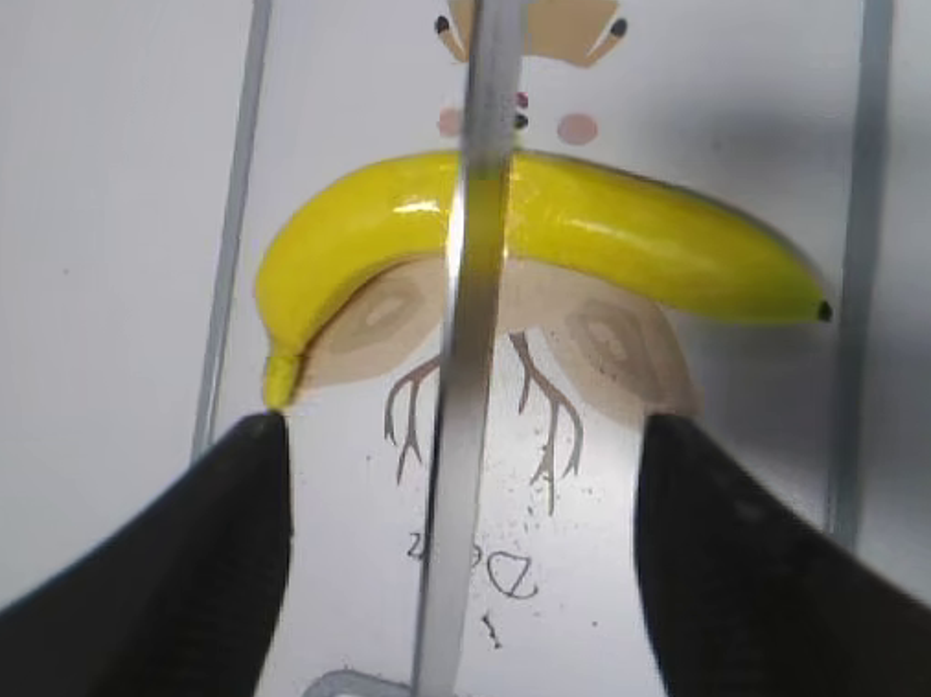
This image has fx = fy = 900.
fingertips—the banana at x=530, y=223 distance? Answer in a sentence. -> The banana at x=530, y=223 is located 159 mm from the end effector's fingertips.
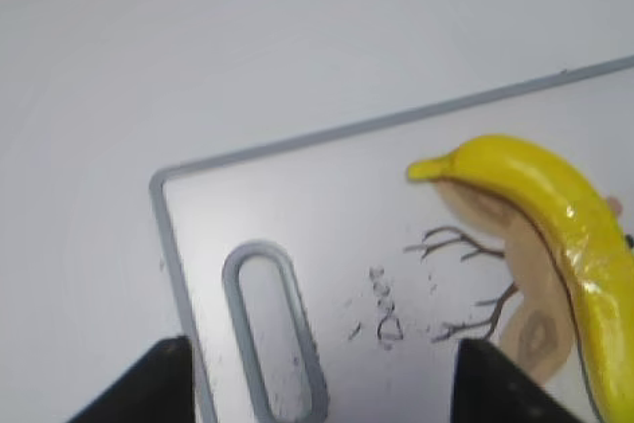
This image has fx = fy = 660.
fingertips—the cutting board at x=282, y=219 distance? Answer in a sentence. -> The cutting board at x=282, y=219 is located 263 mm from the end effector's fingertips.
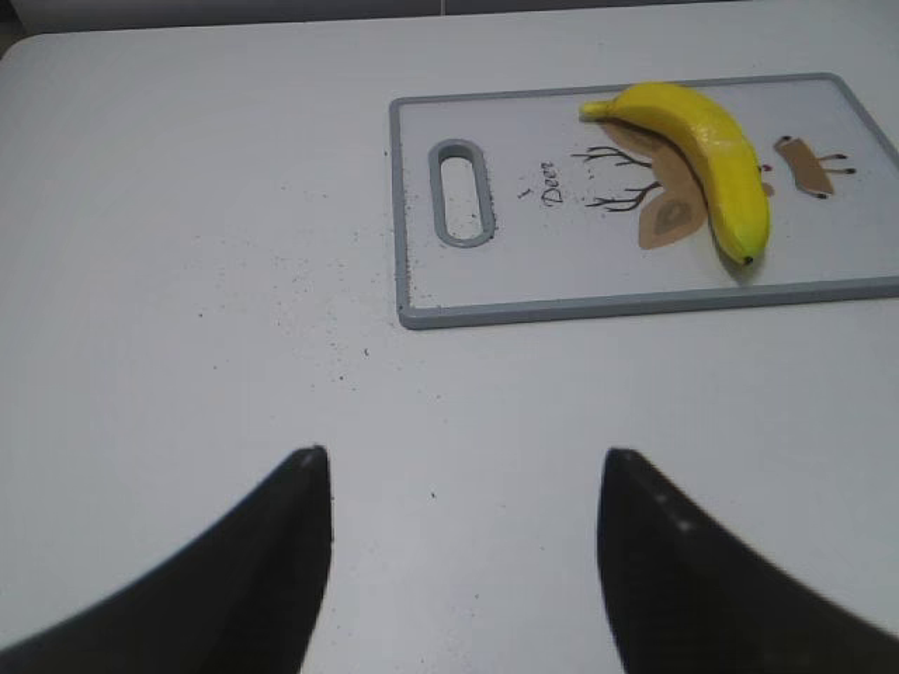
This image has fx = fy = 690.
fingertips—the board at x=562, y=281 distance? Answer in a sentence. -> The board at x=562, y=281 is located 328 mm from the end effector's fingertips.
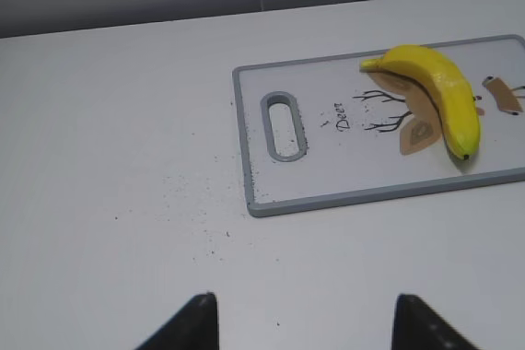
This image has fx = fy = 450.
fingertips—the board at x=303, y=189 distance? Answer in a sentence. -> The board at x=303, y=189 is located 320 mm from the end effector's fingertips.
